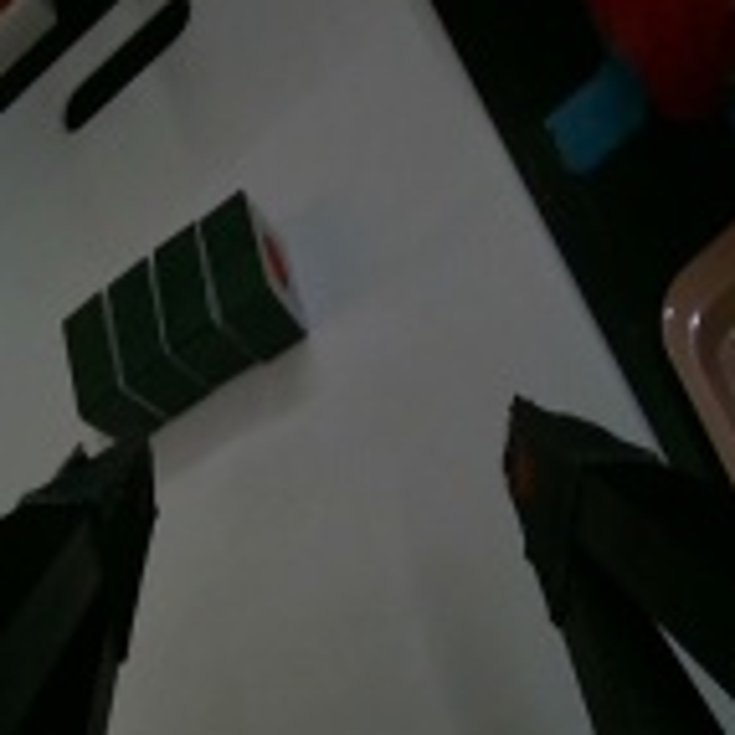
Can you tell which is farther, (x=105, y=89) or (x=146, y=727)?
(x=105, y=89)

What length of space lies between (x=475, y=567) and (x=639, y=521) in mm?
189

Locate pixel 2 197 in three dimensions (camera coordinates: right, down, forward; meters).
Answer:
(-0.205, -0.072, 0.437)

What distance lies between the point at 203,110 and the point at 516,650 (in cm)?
24.4

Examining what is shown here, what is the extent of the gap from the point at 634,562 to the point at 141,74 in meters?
0.37

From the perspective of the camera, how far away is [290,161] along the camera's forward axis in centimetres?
36.7

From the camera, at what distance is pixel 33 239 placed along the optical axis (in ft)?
1.38

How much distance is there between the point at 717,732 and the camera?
0.374 feet

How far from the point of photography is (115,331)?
1.078 feet

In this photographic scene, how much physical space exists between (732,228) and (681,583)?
0.21 metres

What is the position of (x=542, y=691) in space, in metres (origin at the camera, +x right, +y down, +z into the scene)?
(0.057, 0.080, 0.271)

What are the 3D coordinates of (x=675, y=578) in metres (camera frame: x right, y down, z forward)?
(0.036, 0.018, 0.097)

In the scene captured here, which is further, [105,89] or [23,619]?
[105,89]

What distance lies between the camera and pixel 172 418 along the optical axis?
351mm

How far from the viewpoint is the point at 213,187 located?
1.249 ft

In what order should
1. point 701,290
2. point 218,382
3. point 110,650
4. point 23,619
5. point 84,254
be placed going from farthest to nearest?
point 84,254 > point 218,382 > point 701,290 > point 110,650 > point 23,619

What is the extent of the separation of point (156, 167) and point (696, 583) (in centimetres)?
34.9

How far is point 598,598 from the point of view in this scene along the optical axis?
0.12 metres

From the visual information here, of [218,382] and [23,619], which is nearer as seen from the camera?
[23,619]

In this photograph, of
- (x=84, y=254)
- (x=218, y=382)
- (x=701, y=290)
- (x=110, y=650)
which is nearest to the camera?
(x=110, y=650)

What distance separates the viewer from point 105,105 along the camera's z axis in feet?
1.39

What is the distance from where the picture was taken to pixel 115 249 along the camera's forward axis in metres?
0.39

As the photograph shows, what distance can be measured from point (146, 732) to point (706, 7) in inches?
10.86
